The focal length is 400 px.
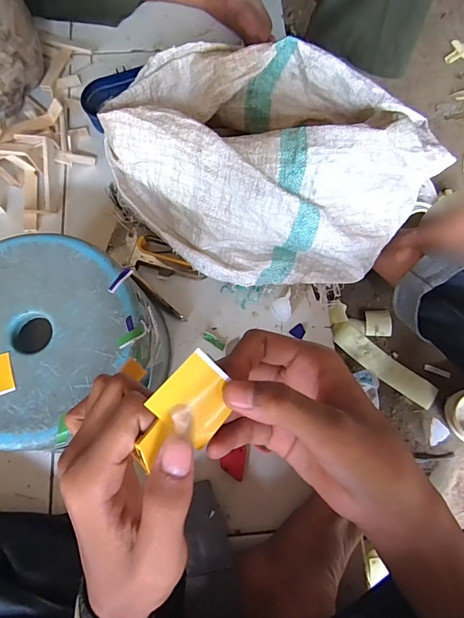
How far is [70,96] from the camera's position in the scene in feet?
2.249

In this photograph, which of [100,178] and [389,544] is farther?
[100,178]

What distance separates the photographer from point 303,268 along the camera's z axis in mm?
557

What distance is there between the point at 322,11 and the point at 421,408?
67.1 cm

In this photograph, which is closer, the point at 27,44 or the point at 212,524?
the point at 212,524

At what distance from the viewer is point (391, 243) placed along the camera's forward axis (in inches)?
25.11

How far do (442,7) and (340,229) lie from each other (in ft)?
2.971

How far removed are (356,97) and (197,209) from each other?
0.317 m

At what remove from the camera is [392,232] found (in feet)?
1.982

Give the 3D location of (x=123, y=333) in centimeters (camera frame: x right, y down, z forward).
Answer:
(-11.2, 2.5, 41.4)

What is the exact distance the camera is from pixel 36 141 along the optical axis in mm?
601

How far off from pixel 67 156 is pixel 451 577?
68.9 cm

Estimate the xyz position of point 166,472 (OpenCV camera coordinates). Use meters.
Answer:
(-0.031, 0.077, 0.188)

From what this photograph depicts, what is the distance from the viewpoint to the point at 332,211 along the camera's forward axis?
54.4 cm

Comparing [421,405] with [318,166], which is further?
[421,405]

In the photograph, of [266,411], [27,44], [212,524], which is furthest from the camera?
[27,44]

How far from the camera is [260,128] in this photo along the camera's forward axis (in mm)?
610

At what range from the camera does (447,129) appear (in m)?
0.878

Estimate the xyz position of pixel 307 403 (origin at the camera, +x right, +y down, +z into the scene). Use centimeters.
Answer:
(3.9, 4.9, 20.8)

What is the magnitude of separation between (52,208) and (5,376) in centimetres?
32.4

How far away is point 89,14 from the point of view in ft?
2.415

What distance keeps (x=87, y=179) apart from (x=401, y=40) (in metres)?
0.536

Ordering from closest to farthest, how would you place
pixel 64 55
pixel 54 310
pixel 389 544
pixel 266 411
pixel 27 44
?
pixel 266 411, pixel 389 544, pixel 54 310, pixel 27 44, pixel 64 55
